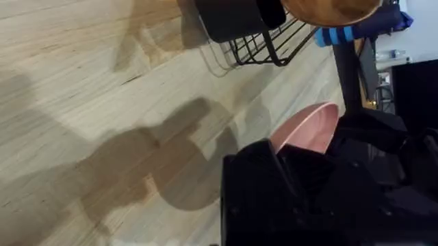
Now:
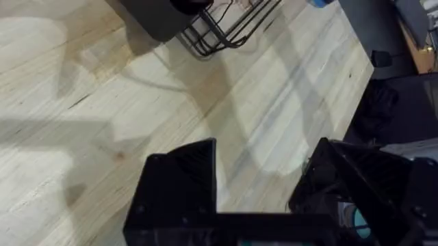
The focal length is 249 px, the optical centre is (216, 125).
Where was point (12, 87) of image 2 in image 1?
[75, 48]
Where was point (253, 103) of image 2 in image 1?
[264, 118]
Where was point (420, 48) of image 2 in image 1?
[368, 100]
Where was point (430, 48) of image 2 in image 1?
[374, 102]
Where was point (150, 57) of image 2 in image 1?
[196, 52]
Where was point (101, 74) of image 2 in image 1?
[155, 57]
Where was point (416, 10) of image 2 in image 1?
[371, 68]
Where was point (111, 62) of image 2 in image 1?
[165, 48]
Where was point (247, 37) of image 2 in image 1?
[287, 58]
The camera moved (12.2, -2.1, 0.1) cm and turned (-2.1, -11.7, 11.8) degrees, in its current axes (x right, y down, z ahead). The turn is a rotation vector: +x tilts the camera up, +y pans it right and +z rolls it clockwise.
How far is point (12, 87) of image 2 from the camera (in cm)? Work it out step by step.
Same point in image 1: (75, 48)
Lens distortion: small
With the camera's turn undone = (75, 48) rotated by (2.1, 11.7, -11.8) degrees = (123, 69)
Parallax in x = 123 - 12 = 111 px
Pixels from centre = 123 - 216 = -93 px
Depth = (focal length × move right - pixels from centre × move ahead) / parallax = (249 × 12.2 - (-93) × 0.1) / 111 = (3037.8 - (-9.3)) / 111 = 3047.1 / 111 = 27.5 cm
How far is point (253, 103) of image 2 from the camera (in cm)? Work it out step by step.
Same point in image 1: (264, 118)
Lens distortion: small
With the camera's turn undone = (264, 118) rotated by (2.1, 11.7, -11.8) degrees = (316, 92)
Parallax in x = 316 - 253 = 63 px
Pixels from centre = 316 - 216 = 100 px
Depth = (focal length × move right - pixels from centre × move ahead) / parallax = (249 × 12.2 - 100 × 0.1) / 63 = (3037.8 - 10) / 63 = 3027.8 / 63 = 48.1 cm
